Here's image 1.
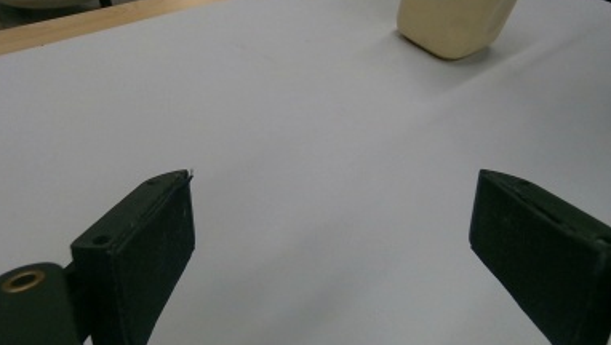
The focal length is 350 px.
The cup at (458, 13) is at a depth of 291 mm.
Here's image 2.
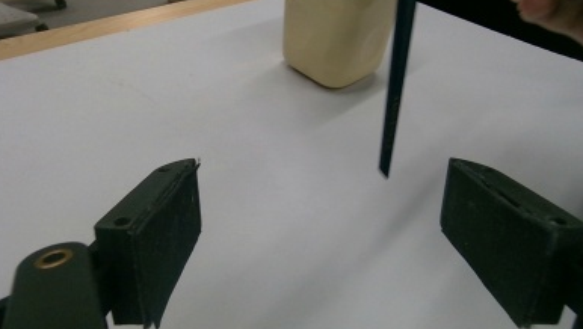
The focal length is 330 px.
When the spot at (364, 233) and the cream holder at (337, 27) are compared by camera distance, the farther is the cream holder at (337, 27).
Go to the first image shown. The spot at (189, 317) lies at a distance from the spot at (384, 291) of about 97 mm.
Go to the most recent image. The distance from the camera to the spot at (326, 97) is 301 mm.
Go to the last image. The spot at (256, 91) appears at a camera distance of 298 mm.
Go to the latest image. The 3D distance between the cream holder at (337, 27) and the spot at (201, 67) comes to 138 mm.
